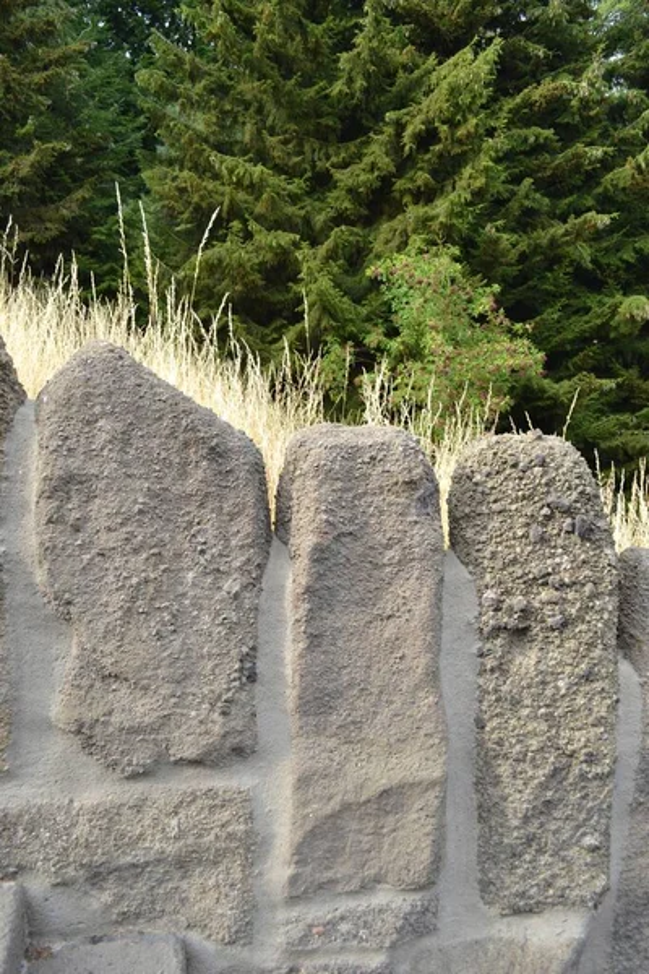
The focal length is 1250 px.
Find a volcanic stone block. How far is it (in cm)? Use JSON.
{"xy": [541, 669], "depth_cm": 156.2}
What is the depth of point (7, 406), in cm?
155.7
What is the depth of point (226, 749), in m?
1.53
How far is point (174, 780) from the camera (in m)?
1.53
